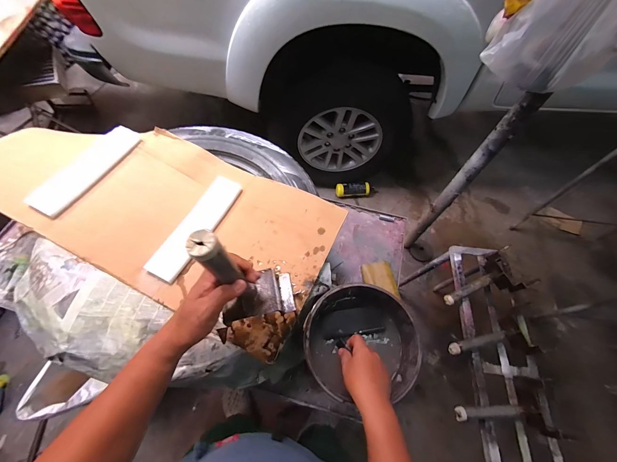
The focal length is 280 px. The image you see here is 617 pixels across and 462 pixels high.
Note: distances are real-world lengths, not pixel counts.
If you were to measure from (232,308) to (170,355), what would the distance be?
11.7 cm

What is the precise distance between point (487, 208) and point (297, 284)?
6.128ft

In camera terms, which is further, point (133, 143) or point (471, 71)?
point (471, 71)

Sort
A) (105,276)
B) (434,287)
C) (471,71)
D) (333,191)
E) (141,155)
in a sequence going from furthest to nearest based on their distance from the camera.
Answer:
(333,191), (434,287), (471,71), (141,155), (105,276)

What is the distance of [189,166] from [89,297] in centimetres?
38.5

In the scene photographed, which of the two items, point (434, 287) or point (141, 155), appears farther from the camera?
point (434, 287)

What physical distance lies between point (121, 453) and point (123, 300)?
0.339 metres

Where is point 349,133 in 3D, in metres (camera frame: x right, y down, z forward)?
(0.225, -0.533, 1.499)

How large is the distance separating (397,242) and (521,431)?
0.625 meters

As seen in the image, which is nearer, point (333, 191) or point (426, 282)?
point (426, 282)

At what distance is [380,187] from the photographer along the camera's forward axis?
5.963 feet

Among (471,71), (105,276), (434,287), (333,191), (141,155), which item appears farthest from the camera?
(333,191)

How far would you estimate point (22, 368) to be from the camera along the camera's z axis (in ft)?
4.288

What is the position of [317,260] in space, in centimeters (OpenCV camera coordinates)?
(2.0, 6.7, 62.1)

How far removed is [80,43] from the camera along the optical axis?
3.751 feet

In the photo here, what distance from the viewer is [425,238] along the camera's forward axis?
168.6cm

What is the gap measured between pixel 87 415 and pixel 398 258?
0.798 meters

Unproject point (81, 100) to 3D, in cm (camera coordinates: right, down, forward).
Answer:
(-167.5, -96.2, 203.2)

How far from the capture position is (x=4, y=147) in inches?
28.07

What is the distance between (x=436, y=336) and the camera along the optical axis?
146.6 cm

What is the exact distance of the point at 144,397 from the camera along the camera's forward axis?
0.333 metres

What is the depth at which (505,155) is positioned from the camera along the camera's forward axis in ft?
6.161

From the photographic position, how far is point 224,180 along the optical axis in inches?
28.92
